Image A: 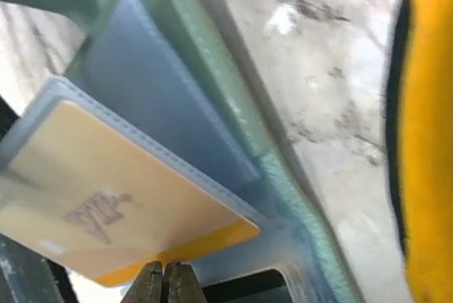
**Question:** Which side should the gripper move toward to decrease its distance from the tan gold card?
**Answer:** left

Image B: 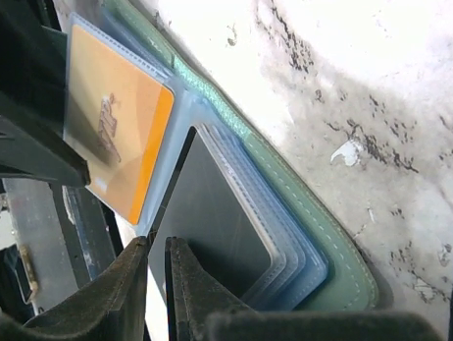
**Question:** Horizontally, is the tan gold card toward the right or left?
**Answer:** left

